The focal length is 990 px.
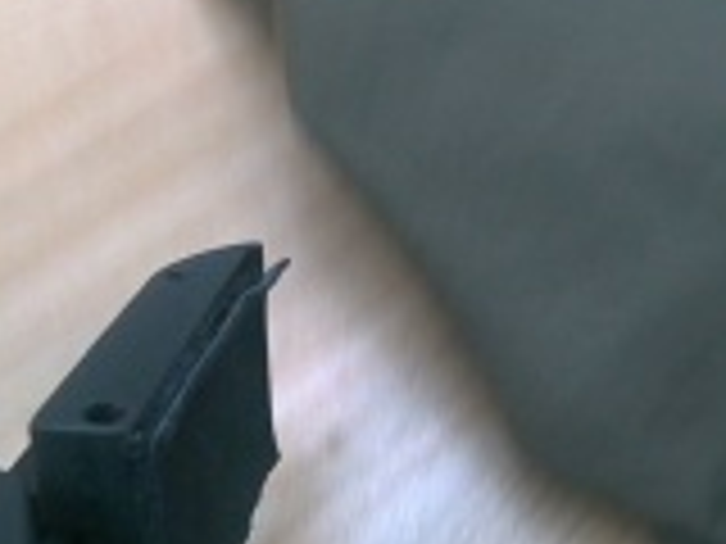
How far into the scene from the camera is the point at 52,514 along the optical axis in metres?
0.067

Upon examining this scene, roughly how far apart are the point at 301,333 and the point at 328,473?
0.020 meters

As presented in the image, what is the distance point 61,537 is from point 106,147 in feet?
0.312

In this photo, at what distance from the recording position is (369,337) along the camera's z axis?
0.443ft

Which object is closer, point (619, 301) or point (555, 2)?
point (619, 301)

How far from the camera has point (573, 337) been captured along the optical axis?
0.105 metres

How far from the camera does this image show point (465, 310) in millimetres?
111

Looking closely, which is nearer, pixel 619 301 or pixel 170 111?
pixel 619 301

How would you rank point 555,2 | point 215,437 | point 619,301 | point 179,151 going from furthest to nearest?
point 179,151 > point 555,2 > point 619,301 > point 215,437

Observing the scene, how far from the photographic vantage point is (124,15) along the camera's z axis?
0.164 meters

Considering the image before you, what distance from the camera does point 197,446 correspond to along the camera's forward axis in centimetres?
7.4

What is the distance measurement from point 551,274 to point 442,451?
31 millimetres

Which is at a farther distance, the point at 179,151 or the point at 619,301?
the point at 179,151

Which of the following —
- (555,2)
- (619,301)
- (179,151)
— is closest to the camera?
(619,301)

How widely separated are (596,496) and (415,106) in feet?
0.168

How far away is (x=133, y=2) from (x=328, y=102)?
59 mm

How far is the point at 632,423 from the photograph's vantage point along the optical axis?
0.332 feet

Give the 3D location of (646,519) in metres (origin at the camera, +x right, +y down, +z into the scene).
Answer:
(0.029, 0.025, 0.099)

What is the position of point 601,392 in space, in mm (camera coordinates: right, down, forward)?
(25, 13, 102)

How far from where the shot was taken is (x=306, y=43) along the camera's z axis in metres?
0.126

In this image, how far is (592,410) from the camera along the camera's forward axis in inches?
4.02

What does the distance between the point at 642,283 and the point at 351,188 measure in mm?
37

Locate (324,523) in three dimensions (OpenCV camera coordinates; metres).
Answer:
(-0.005, 0.031, 0.124)
